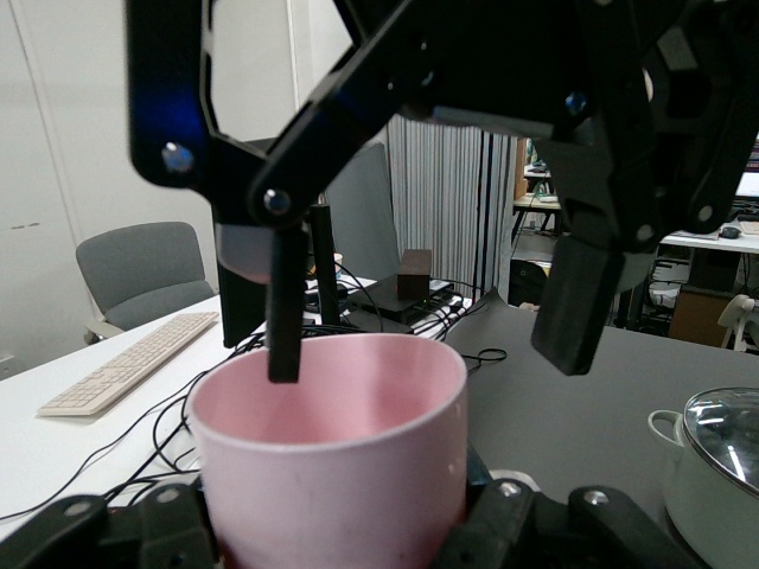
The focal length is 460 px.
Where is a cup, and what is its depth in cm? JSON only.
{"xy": [331, 451], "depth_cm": 8.6}
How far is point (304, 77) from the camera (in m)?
2.102
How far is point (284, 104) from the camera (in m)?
2.194
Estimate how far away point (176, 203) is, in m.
2.391
